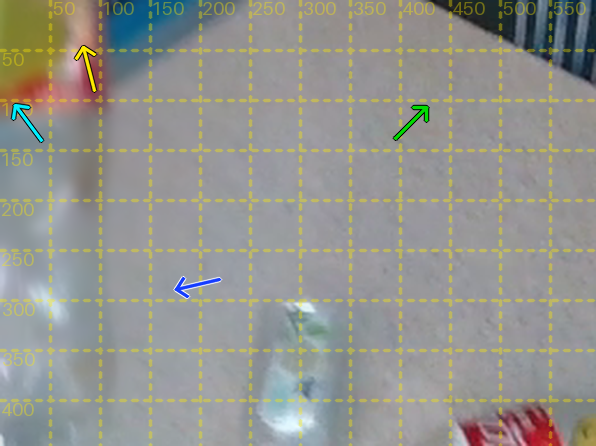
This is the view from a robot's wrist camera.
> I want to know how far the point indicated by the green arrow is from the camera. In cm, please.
72.7 cm
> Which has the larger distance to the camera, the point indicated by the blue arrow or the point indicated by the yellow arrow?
The point indicated by the blue arrow
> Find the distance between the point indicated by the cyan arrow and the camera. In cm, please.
28.3 cm
